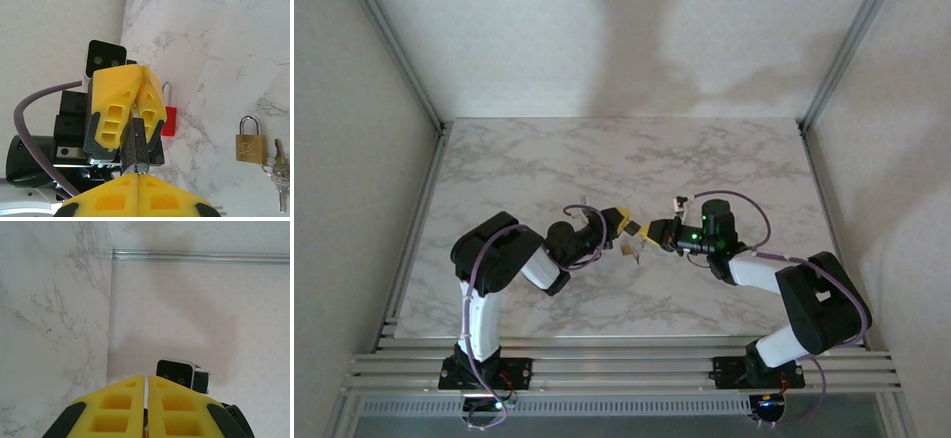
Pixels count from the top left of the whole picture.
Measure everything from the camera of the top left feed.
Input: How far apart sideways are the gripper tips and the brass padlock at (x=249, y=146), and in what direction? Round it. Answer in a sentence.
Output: The arm's lateral step to align the jaws with the brass padlock at (x=249, y=146) is 4 inches right.
